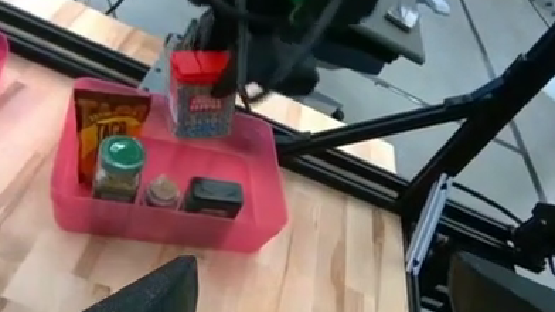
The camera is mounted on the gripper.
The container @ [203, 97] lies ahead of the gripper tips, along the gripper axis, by 14.6 inches.
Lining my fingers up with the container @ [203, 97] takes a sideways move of 3.7 inches left.
